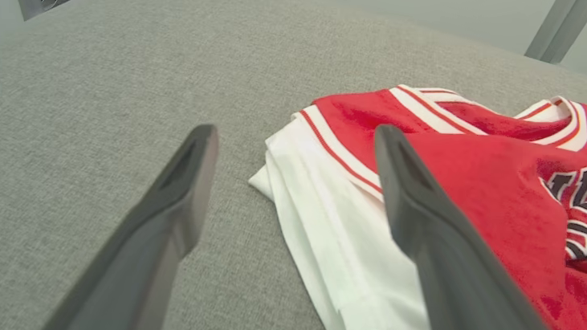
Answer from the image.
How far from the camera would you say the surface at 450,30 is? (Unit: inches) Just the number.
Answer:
28.5
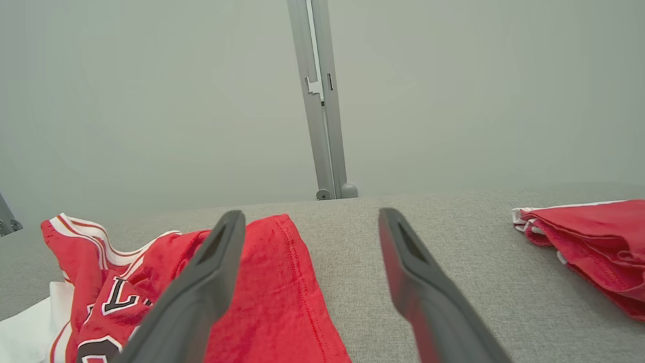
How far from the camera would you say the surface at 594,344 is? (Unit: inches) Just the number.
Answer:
9.0
